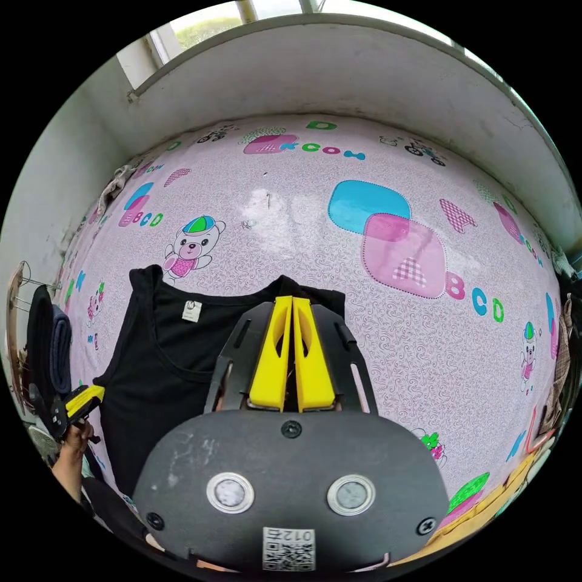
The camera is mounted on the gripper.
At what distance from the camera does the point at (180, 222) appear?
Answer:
17.6 in
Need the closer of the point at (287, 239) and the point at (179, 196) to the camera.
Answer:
the point at (287, 239)
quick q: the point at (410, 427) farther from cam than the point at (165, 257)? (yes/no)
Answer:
no
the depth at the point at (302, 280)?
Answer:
13.3 in
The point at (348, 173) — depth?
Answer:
16.7 in
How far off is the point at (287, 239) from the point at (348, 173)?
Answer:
12.4 in
